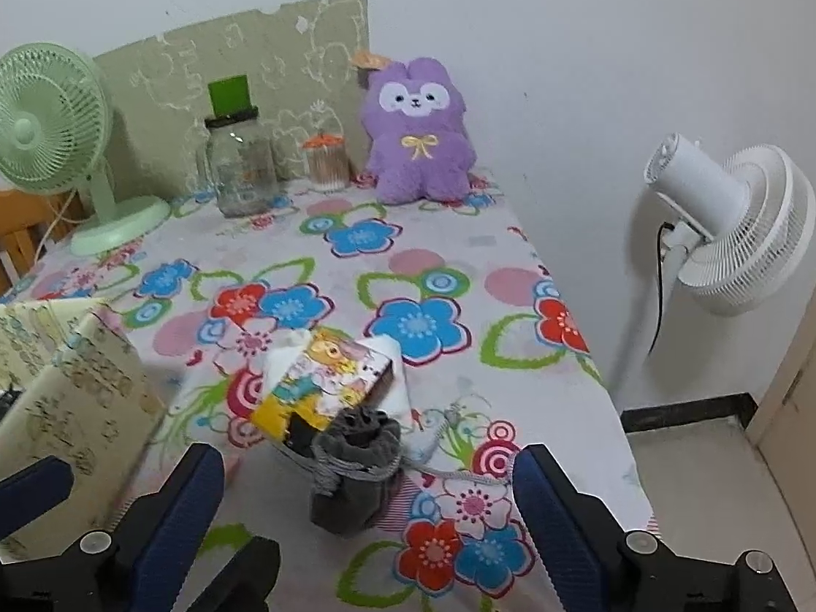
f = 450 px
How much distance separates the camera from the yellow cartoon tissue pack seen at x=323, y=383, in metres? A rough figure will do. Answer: 0.25 m
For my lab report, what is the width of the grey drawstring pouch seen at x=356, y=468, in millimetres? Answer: 43 mm
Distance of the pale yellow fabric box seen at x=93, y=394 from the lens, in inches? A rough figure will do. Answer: 9 in
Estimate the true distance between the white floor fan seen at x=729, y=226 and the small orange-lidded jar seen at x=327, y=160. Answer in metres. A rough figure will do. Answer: 0.58 m
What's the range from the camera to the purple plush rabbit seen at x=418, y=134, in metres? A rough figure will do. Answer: 0.51 m
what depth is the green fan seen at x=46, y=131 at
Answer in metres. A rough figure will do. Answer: 0.41 m
